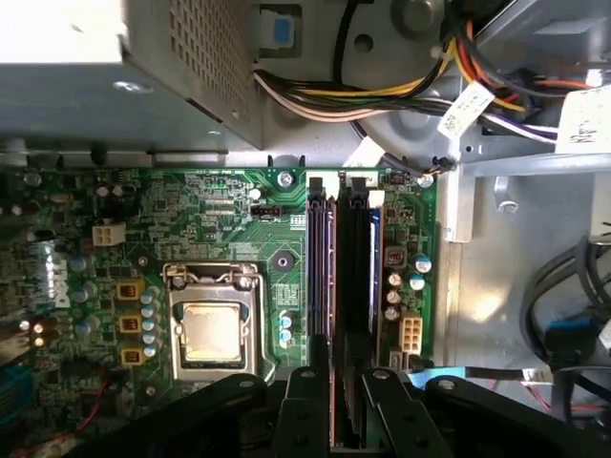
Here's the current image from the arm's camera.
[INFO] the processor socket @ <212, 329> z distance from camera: 201 millimeters
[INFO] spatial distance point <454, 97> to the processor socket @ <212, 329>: 175 millimeters
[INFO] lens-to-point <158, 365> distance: 208 millimeters
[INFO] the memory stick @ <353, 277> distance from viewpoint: 183 millimeters
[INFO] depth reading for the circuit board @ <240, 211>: 197 millimeters
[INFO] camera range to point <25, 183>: 195 millimeters
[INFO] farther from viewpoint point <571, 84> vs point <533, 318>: Point <533, 318>
